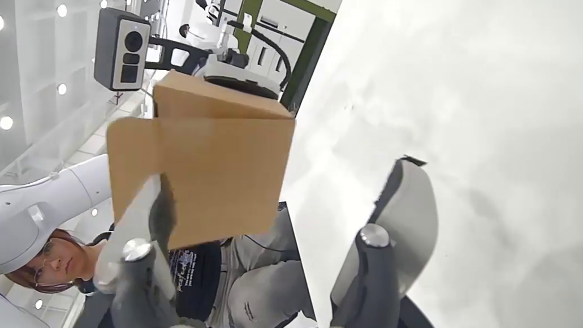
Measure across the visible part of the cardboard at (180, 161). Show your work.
Actual size ~ 10.5 cm
Opposite edges: (106, 141), (280, 190)
Size in pixels = sqrt((280 - 106)**2 + (190 - 141)**2) = 181 px
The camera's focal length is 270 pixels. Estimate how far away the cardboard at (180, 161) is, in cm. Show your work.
Distance from the camera = focal length * actual size / size in pixels = 270 * 10.5 / 181 = 15.7 cm
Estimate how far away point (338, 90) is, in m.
0.460
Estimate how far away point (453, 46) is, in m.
0.238
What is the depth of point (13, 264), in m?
0.439
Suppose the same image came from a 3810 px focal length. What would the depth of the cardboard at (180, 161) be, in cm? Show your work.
Distance from the camera = focal length * actual size / size in pixels = 3810 * 10.5 / 181 = 221.0 cm
